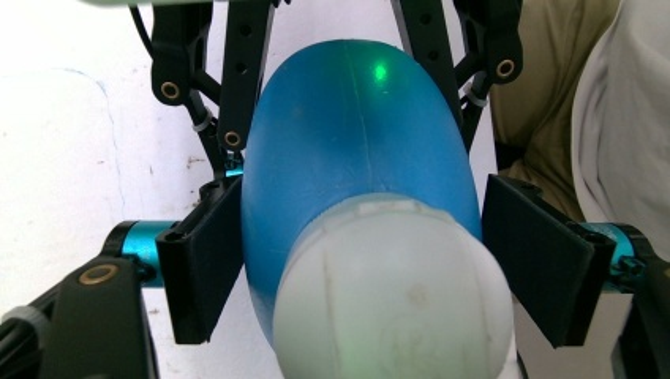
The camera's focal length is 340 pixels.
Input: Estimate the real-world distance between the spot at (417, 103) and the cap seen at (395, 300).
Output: ~4.9 centimeters
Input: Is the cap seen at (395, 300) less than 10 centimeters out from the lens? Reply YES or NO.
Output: YES
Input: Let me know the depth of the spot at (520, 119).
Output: ~44.2 centimeters
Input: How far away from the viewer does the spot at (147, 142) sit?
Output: ~26.7 centimeters
